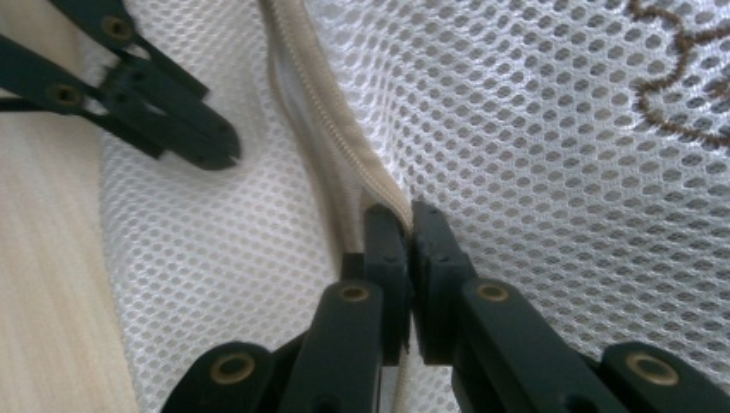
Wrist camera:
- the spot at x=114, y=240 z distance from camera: 119mm.
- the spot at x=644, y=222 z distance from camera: 88mm.
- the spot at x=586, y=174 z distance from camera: 91mm.
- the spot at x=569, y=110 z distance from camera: 90mm.
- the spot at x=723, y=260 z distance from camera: 84mm.
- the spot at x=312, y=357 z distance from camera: 54mm.
